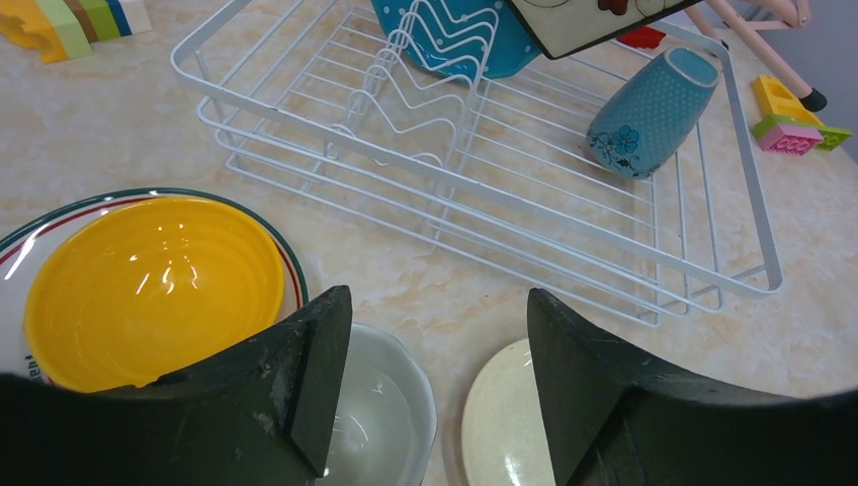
1. Of the stripe-rimmed plate near <33, 240> and the blue cup near <641, 126>, which would the gripper's fingertips have to travel farther to reach?
the blue cup
2. To get to the small pale bowl near <389, 374> in this view, which way must the stripe-rimmed plate near <33, 240> slide, left or right?
right
3. Work out the camera-relative left/right, up/down and forward/back move that takes the orange-yellow bowl near <156, 289> to the spot where the blue cup near <641, 126> is.
0.351 metres right, 0.132 metres up and 0.134 metres forward
